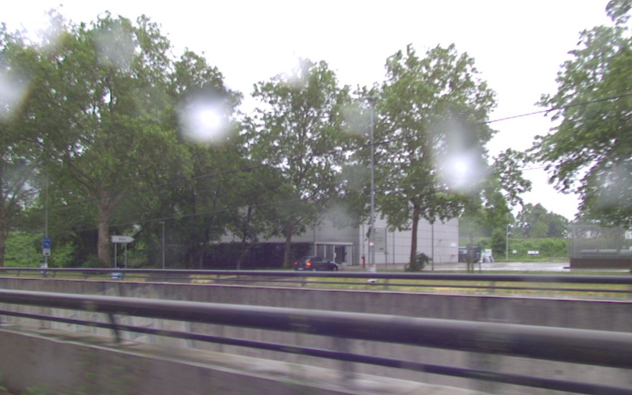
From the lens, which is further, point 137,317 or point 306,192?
point 306,192

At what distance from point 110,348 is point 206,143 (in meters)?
25.5

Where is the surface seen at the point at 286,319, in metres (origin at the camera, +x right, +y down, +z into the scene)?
(-0.73, 2.87, 13.63)

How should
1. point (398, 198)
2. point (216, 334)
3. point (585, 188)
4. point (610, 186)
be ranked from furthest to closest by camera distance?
point (398, 198), point (610, 186), point (585, 188), point (216, 334)

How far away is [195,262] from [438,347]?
2230 inches

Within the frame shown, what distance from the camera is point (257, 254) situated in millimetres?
59209

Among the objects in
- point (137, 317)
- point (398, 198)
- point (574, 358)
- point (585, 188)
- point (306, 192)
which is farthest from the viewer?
point (306, 192)

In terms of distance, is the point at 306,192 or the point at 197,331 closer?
the point at 197,331

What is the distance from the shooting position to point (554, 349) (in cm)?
963

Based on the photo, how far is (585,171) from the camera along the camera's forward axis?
3925cm

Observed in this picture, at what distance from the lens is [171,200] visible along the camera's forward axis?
59787 millimetres

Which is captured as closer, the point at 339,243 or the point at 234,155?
the point at 234,155

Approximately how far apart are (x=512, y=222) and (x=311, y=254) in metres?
25.1

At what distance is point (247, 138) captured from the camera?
53.0 meters

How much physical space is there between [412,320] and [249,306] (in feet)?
15.7

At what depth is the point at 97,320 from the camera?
19.1 m

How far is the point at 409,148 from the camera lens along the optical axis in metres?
40.2

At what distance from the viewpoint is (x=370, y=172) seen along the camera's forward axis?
4303 centimetres

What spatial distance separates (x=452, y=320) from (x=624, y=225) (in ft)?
102

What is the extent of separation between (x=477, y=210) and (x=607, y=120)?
803cm

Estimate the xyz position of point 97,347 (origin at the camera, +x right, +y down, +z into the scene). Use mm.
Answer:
(-7470, 4971, 19039)

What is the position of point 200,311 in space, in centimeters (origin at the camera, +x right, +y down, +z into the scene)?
(-323, 310, 1571)

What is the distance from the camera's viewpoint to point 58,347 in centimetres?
2081
